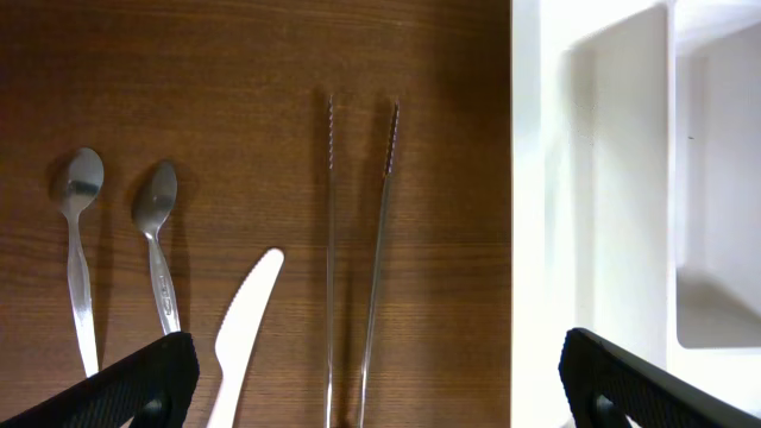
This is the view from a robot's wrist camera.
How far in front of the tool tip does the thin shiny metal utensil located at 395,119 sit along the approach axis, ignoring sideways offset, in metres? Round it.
0.18 metres
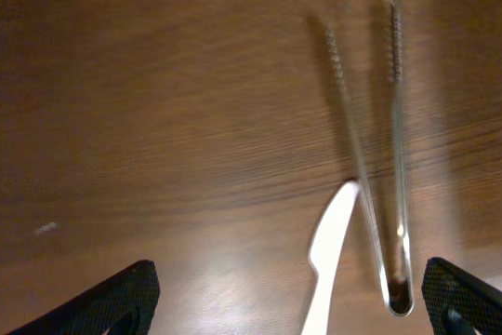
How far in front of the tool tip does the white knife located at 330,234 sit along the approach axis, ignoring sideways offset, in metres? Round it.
0.12 metres
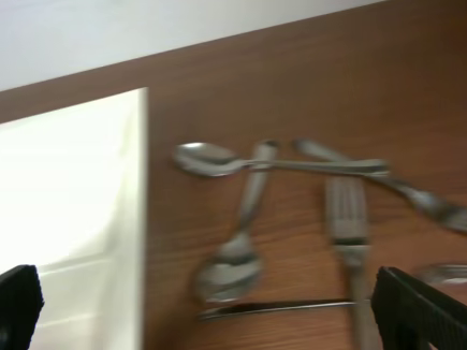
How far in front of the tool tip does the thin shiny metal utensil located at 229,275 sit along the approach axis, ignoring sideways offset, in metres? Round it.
0.13 metres
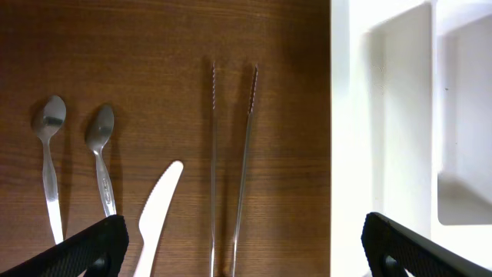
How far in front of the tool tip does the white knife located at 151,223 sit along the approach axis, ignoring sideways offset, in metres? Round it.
0.11 metres
